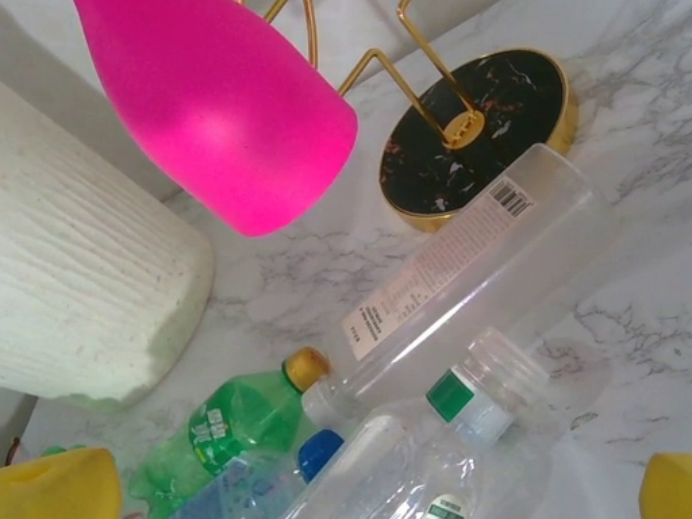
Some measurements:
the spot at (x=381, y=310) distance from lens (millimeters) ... 294
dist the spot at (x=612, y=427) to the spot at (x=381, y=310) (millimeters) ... 129
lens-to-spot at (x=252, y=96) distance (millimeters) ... 207
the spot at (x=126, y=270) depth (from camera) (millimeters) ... 478
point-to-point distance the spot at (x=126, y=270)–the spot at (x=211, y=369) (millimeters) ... 114
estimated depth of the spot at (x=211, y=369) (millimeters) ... 480
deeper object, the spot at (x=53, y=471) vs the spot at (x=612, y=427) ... spot at (x=612, y=427)
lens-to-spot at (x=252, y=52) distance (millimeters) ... 208
